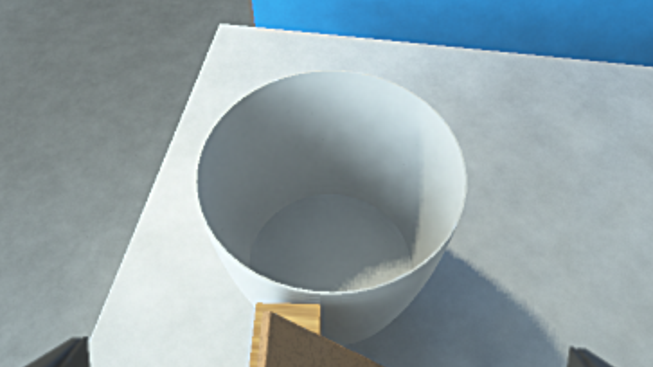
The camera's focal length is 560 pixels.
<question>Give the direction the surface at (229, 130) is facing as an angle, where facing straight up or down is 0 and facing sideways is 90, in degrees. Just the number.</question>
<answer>88</answer>
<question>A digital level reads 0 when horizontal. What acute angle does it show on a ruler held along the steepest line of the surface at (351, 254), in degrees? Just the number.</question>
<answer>0</answer>
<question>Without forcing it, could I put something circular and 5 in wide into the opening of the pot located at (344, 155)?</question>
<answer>yes</answer>
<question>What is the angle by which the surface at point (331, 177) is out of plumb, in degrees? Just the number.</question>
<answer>11</answer>
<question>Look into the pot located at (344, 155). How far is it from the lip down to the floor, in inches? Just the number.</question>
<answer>6</answer>
